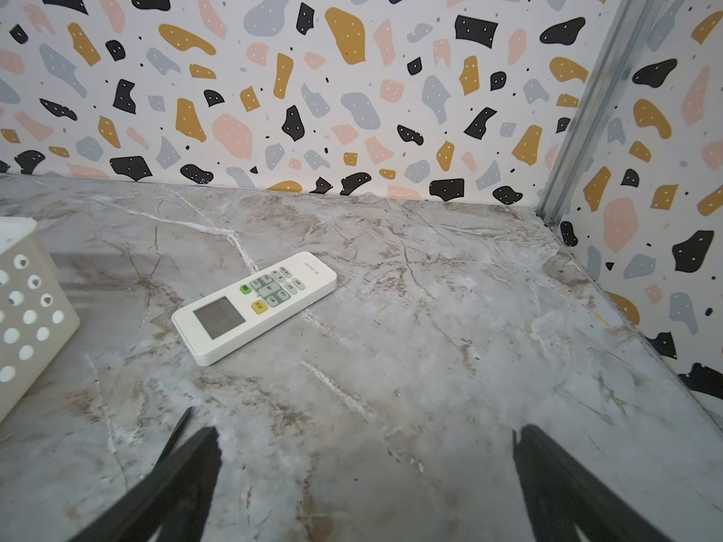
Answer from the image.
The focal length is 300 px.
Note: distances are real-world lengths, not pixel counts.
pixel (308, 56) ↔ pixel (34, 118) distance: 40 centimetres
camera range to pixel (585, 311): 29 centimetres
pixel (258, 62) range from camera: 40 centimetres
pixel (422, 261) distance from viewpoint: 34 centimetres
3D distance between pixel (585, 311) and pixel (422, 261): 16 centimetres
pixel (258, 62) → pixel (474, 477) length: 47 centimetres
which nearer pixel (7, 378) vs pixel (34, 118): Pixel (7, 378)
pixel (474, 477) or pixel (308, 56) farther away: Pixel (308, 56)
